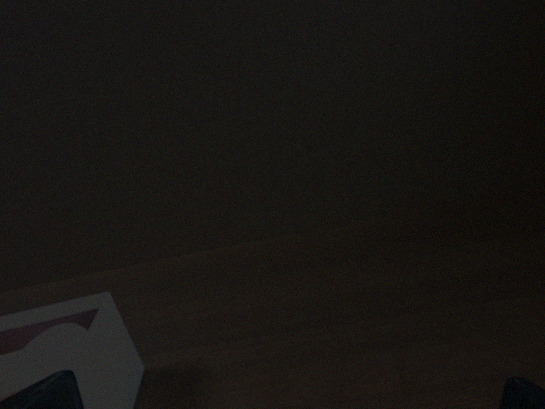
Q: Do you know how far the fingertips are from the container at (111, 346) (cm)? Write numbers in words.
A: thirty centimetres
